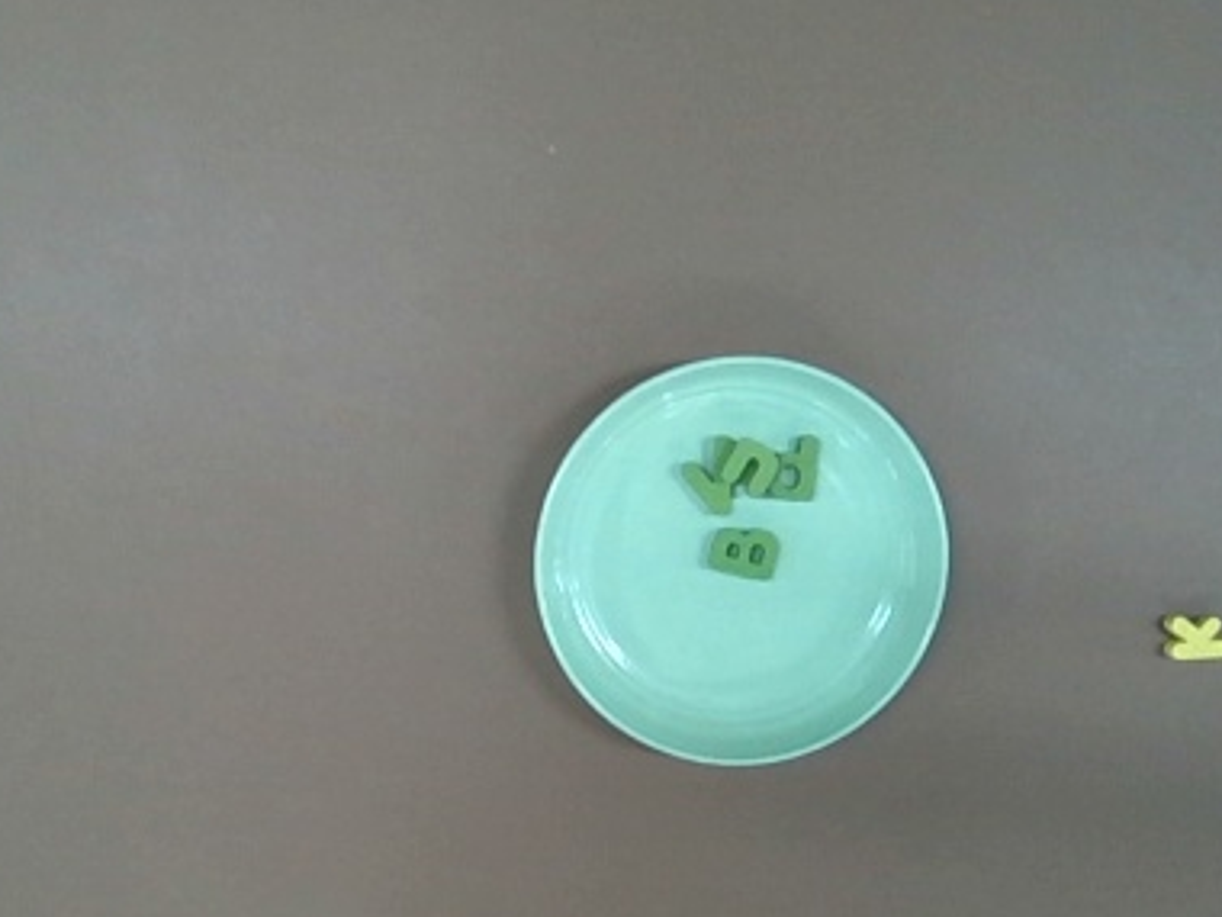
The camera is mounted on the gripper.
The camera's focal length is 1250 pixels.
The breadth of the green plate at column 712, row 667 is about 20.0 centimeters.
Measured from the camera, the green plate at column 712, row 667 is 63.2 centimeters away.
